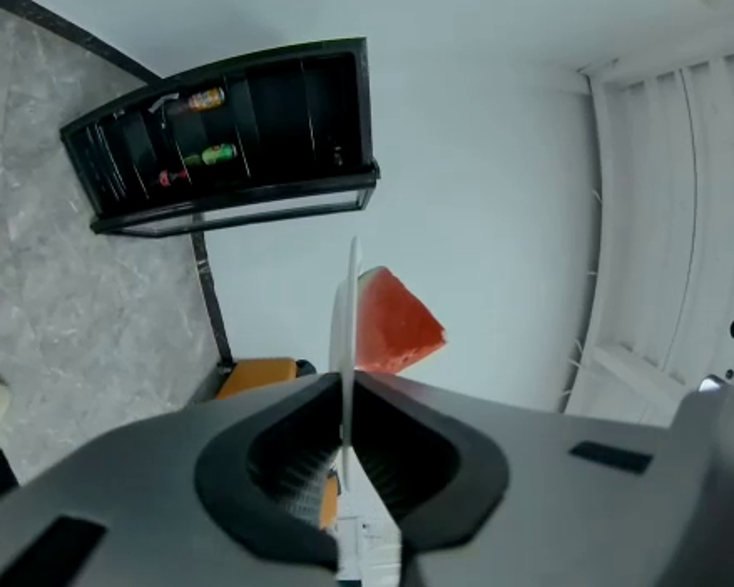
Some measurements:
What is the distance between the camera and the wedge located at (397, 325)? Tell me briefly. About 0.15 m from the camera.
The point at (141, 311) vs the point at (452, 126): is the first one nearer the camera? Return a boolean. true
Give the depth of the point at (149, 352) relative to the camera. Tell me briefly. That's 0.96 m.
